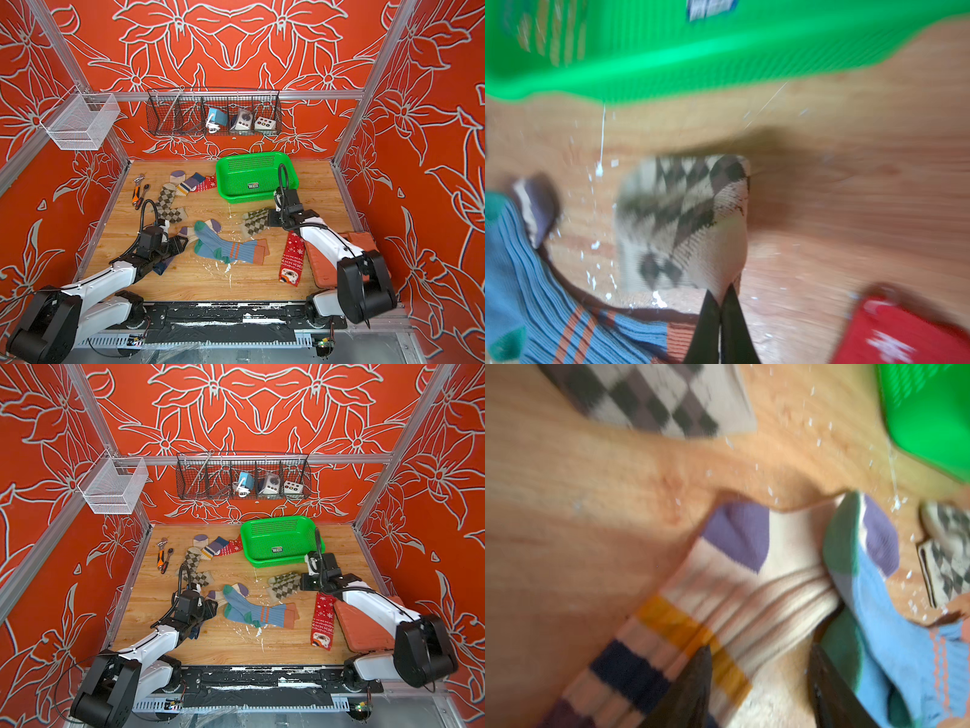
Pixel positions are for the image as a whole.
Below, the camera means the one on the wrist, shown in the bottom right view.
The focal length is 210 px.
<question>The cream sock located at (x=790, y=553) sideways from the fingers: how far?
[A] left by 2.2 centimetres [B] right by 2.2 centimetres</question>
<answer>[B]</answer>
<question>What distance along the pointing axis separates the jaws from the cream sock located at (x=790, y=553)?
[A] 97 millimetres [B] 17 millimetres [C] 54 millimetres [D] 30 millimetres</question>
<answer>[C]</answer>
